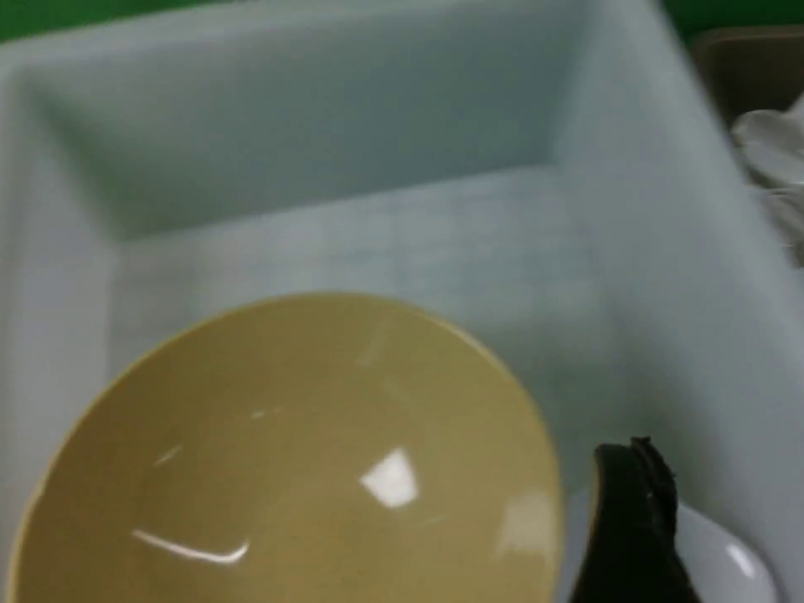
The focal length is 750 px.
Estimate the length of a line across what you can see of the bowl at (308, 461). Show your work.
True size ≈ 21.0 cm
Edges: (62, 448), (552, 448)
Apparent size = 552 - 62 = 490 px
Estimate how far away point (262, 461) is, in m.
0.390
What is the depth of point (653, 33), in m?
0.473
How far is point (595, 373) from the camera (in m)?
0.497
